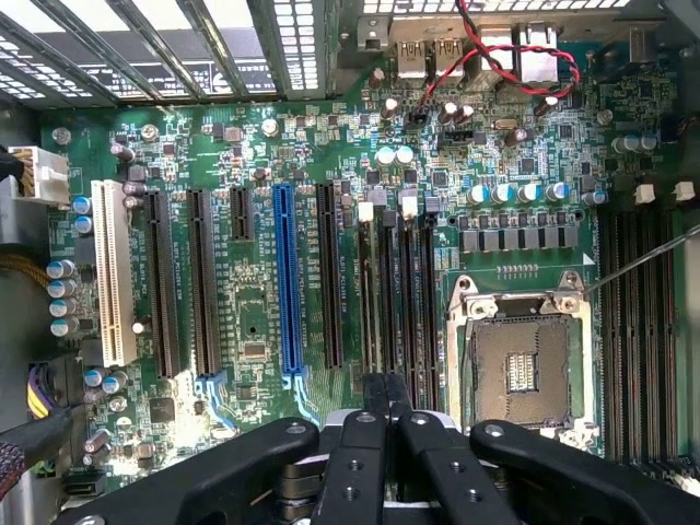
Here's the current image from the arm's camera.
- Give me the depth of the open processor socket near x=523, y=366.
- 221 millimetres
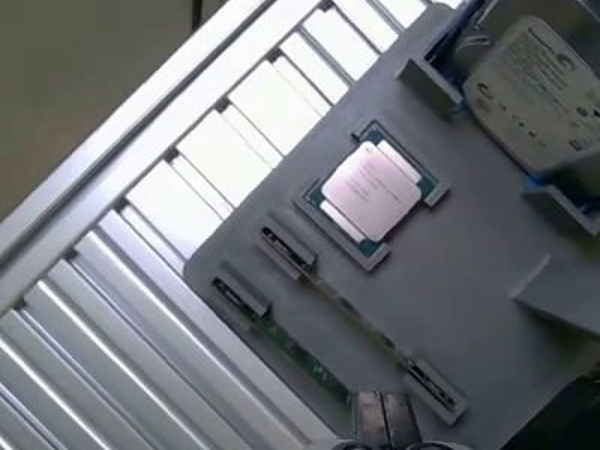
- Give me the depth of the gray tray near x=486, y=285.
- 320 millimetres
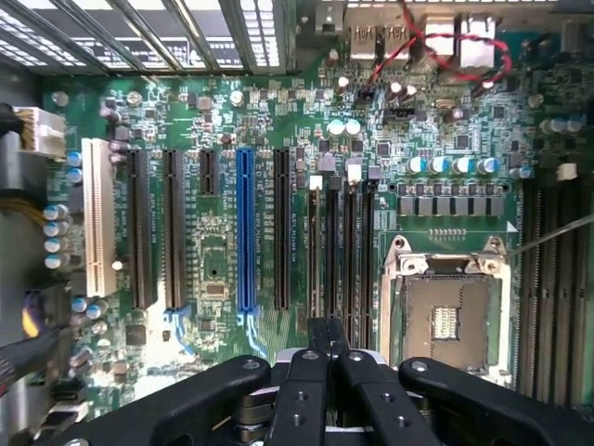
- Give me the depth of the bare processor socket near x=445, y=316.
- 215 millimetres
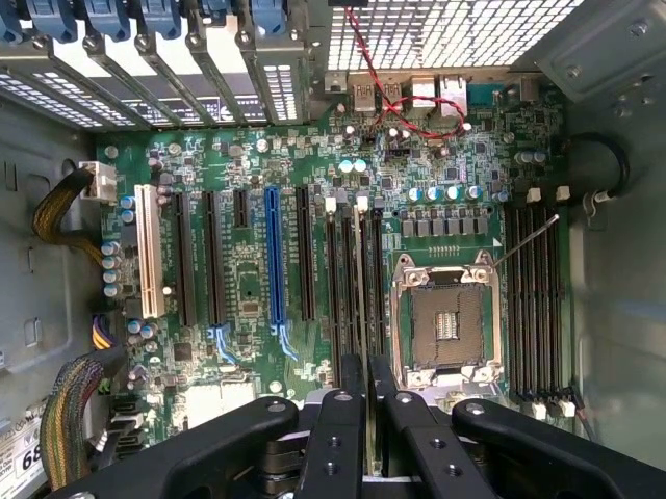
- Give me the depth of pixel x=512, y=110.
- 286 millimetres
